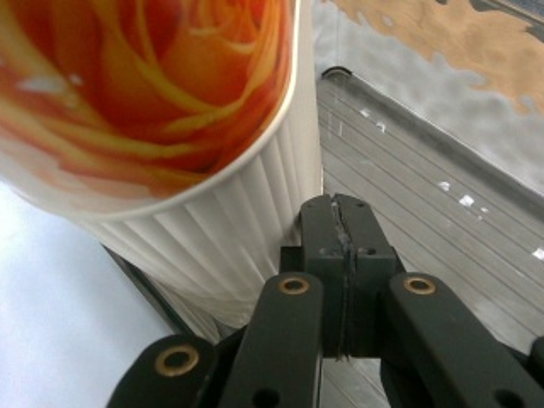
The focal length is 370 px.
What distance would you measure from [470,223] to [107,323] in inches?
6.76

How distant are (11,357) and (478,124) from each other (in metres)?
0.237

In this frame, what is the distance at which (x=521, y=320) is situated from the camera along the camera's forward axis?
14.5 cm

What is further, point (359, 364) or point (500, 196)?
point (500, 196)

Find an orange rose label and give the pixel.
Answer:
(152,109)

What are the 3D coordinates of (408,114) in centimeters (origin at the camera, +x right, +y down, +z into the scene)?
(7.6, -4.9, 19.9)

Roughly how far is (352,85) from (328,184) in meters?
0.068

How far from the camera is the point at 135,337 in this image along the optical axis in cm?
16.5

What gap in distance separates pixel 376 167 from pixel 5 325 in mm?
189

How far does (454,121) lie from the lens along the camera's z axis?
181 millimetres

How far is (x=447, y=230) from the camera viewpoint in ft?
0.548

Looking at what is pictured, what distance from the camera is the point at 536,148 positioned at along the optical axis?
0.505 ft

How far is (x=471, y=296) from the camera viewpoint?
152mm

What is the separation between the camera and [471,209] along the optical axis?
170 millimetres

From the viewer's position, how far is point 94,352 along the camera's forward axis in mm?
165

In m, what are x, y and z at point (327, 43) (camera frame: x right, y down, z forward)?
(0.033, -0.097, 0.219)

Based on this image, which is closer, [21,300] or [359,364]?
[359,364]
